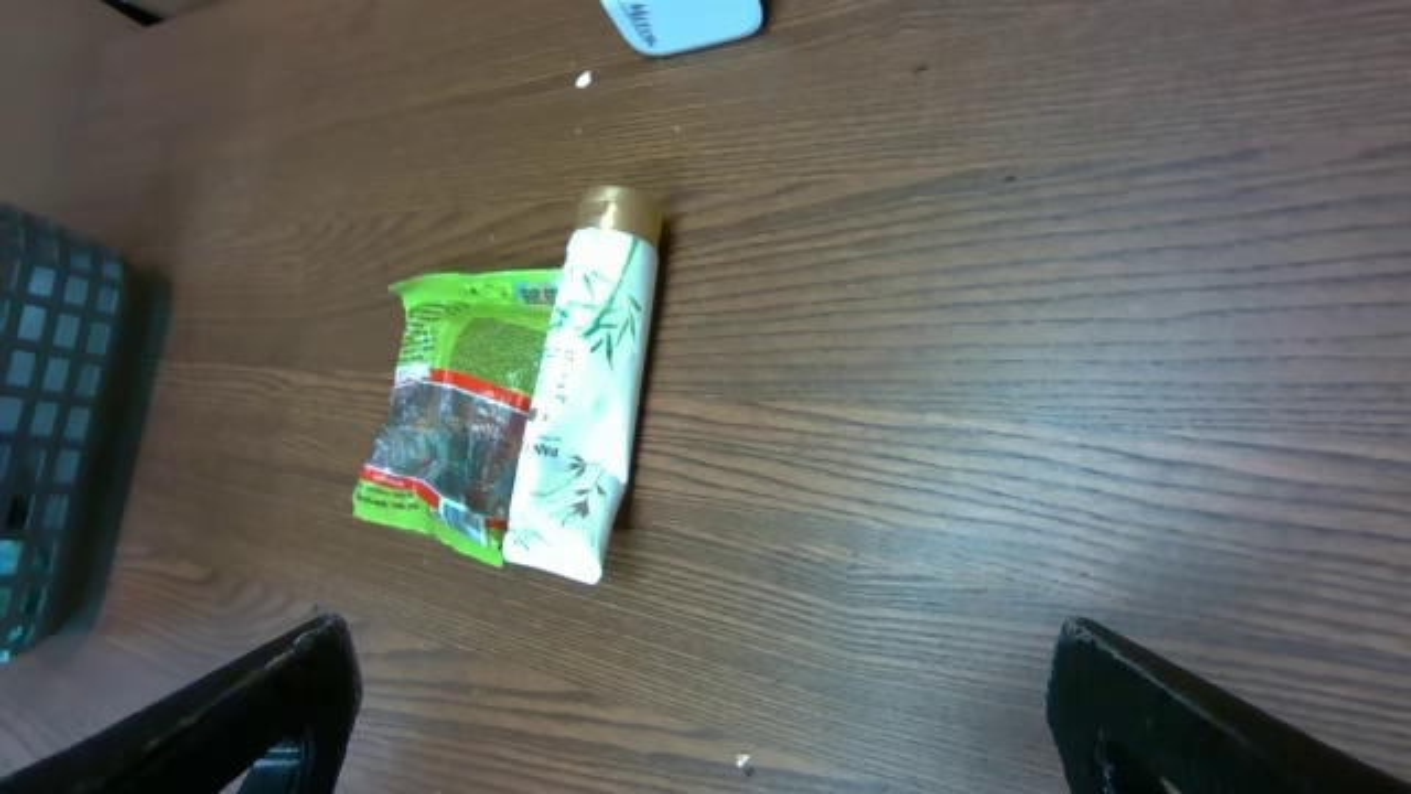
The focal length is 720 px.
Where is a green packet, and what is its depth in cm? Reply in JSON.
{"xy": [437, 473], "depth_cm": 42.2}
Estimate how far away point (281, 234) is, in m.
0.600
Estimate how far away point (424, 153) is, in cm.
53.5
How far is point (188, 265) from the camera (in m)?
0.659
